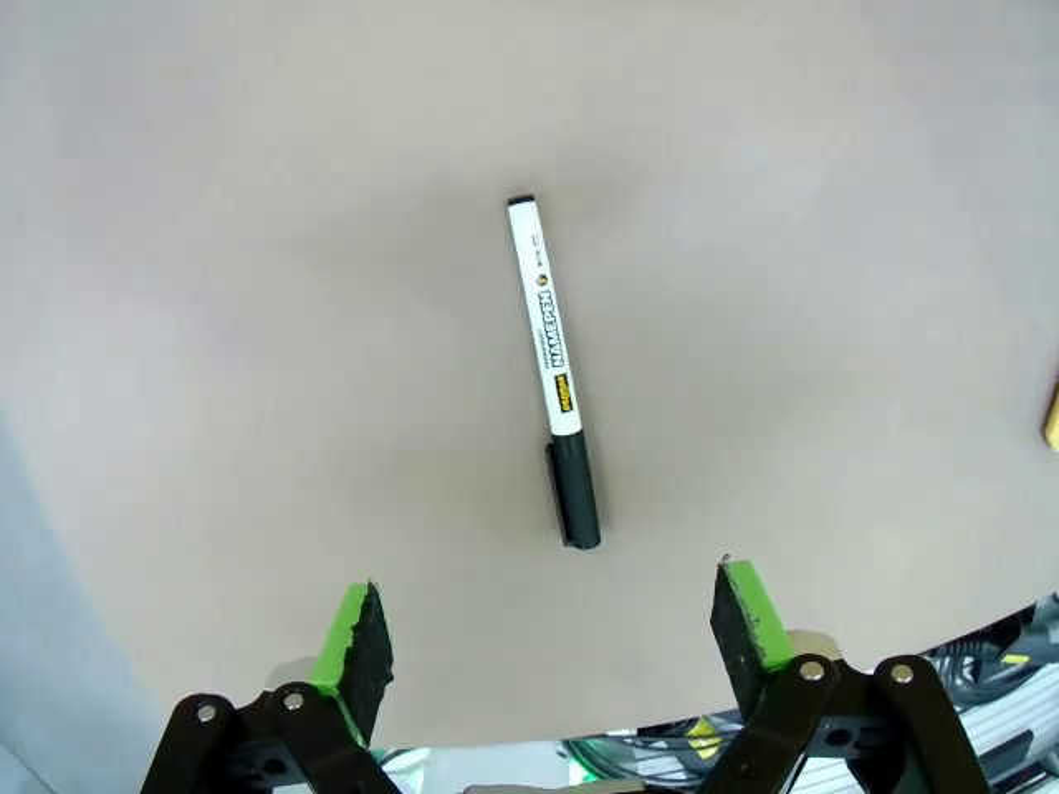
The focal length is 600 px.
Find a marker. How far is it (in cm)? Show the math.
Pixel: (551, 363)
Edge pixels: (520, 198), (584, 549)
Apparent span = √((584 - 520)² + (549 - 198)²) = 357 px
Actual span ≈ 13.6 cm
Depth = focal length · actual span / apparent span = 600 · 13.6 / 357 = 22.9 cm
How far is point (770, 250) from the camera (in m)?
0.204
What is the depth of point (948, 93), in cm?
17.6
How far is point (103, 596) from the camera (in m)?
0.282
